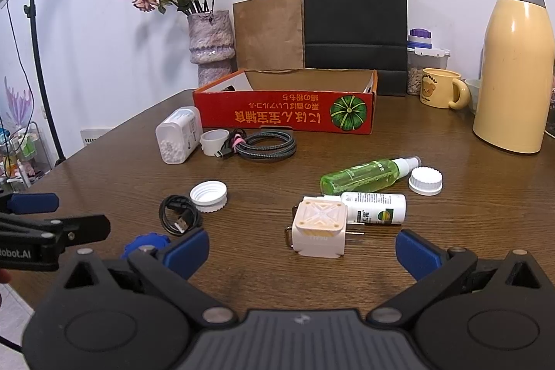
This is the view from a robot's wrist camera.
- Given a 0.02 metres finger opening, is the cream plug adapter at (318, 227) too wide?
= yep
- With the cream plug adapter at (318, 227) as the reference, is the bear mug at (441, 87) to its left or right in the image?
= right
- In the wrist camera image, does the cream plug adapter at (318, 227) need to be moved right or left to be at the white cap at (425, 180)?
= right
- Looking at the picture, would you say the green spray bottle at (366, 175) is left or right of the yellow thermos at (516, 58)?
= left
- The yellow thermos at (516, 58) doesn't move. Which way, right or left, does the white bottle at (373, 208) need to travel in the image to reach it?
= right
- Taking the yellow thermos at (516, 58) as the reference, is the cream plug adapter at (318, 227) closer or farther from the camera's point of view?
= closer
